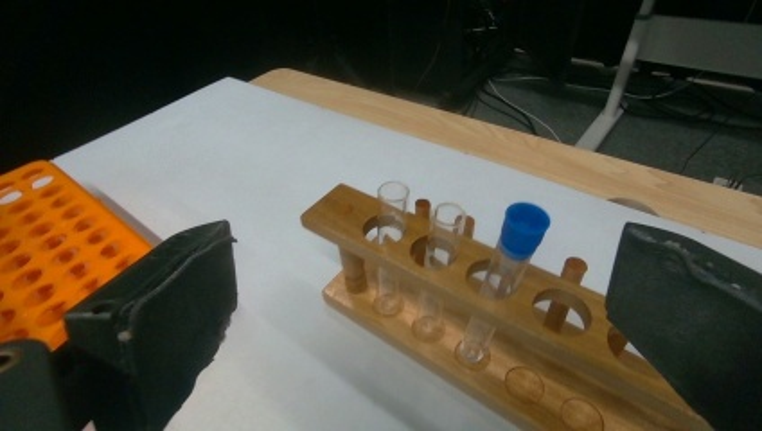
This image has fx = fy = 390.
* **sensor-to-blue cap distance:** 14 centimetres
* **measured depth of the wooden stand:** 21 centimetres
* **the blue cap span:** 2 centimetres
